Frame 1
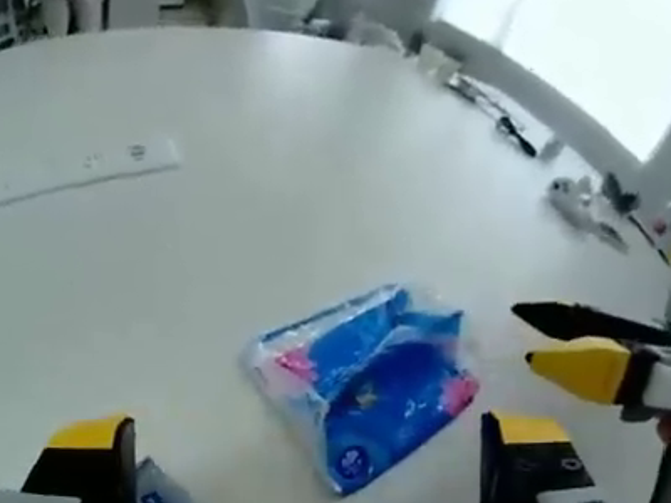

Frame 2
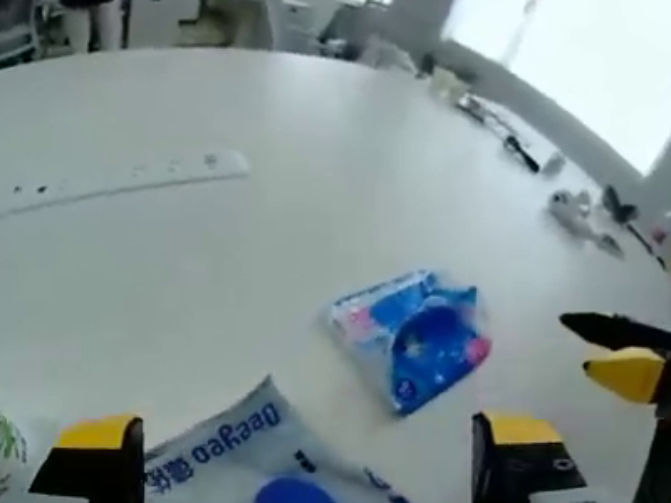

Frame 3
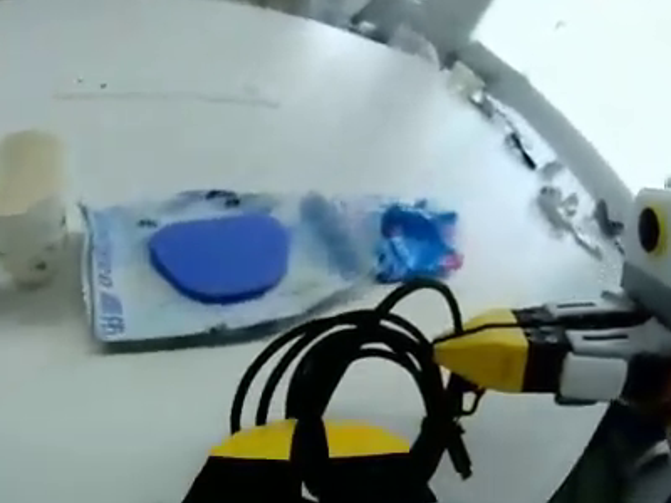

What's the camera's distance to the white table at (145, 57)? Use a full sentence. In camera coordinates, the white table at (145, 57) has a depth of 41.1 cm.
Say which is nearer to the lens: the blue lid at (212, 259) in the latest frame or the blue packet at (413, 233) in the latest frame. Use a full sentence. Of the blue lid at (212, 259) in the latest frame and the blue packet at (413, 233) in the latest frame, the one in front from the camera's view is the blue lid.
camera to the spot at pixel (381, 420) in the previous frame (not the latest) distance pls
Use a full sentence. Relative to the camera, the spot at pixel (381, 420) in the previous frame (not the latest) sits at a depth of 23.4 cm.
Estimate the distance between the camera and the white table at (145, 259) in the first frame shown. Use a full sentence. Relative to the camera, the white table at (145, 259) in the first frame shown sits at a depth of 22.6 cm.
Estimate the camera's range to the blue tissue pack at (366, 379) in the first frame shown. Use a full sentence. The camera sees the blue tissue pack at (366, 379) in the first frame shown at a depth of 19.6 cm.
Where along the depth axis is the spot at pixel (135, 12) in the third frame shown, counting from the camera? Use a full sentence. The distance between the lens and the spot at pixel (135, 12) in the third frame shown is 51.9 cm.
